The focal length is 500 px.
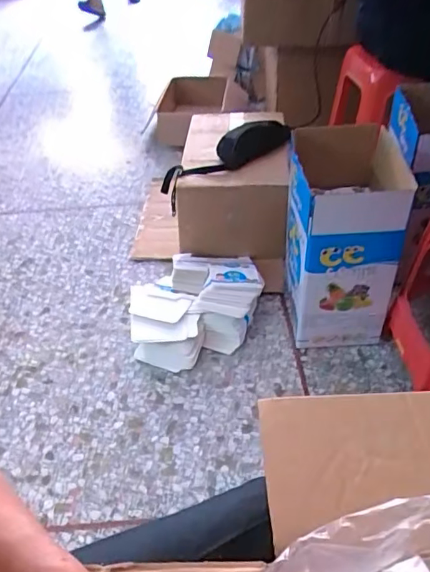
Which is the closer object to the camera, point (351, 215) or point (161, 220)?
point (351, 215)

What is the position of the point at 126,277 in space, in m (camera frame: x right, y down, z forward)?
(-0.289, -0.027, 1.626)

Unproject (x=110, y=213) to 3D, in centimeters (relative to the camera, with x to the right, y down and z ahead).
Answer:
(-38.9, -27.1, 186.4)

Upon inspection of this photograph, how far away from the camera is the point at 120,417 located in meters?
1.210

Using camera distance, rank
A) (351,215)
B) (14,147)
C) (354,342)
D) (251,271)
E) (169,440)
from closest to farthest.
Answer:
1. (351,215)
2. (169,440)
3. (354,342)
4. (251,271)
5. (14,147)

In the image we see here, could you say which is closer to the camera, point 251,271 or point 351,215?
point 351,215

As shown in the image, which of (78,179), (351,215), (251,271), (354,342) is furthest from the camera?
(78,179)

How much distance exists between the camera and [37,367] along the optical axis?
4.412ft

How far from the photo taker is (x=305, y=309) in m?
1.256

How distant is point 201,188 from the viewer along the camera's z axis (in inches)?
57.22

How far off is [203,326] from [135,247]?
18.67 inches

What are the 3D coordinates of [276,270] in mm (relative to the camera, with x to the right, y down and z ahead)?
(200, -52, 1630)

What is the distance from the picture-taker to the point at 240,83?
2331 millimetres

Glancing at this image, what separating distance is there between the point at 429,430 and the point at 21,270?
1.475 metres

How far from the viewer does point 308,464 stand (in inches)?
14.46

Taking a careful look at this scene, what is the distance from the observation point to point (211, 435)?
1.169 m

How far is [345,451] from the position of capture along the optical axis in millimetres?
371

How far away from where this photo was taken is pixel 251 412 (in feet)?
3.935

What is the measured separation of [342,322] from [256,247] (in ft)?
1.451

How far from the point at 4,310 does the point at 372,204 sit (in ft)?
3.622

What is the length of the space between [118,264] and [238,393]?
64.4 centimetres

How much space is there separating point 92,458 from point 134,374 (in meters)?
0.254
